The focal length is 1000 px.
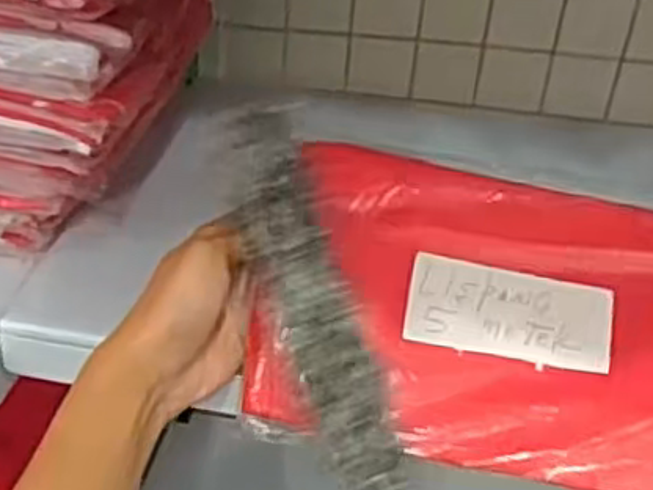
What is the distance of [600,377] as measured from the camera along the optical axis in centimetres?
50.1

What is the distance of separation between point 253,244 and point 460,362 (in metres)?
0.118

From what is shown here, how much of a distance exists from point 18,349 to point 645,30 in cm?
50.6

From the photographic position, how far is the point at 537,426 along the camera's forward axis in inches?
19.16

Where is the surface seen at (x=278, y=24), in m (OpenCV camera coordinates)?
(-0.041, -0.169, 0.802)

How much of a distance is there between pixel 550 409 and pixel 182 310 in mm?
183

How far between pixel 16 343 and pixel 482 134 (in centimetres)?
37.3

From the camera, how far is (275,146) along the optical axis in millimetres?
480

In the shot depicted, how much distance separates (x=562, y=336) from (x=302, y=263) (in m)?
0.138

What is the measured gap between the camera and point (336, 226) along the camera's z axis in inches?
20.07

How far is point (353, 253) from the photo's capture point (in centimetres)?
50.6

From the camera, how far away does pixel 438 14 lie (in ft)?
2.584

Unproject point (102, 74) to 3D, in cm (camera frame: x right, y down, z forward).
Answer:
(-11.6, -8.6, 51.6)

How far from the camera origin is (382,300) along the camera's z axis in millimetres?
502

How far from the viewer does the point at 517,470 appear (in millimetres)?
477

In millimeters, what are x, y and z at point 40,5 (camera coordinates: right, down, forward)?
(-149, -122, 516)

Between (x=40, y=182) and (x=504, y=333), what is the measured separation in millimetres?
259

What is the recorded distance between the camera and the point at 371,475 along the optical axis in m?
0.443
